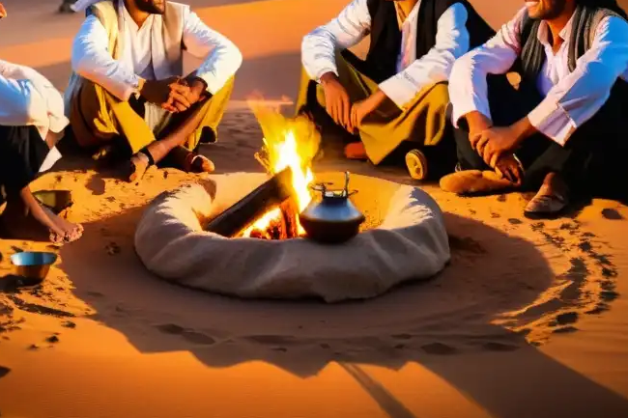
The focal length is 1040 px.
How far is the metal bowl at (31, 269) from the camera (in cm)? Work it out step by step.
Endpoints: (10, 257), (57, 257)
Actual size ≈ 22.0 cm
Size in pixels = 57 − 10 = 47 px
Distance = focal length × actual size / size in pixels = 1040 × 22.0 / 47 = 486.8 cm
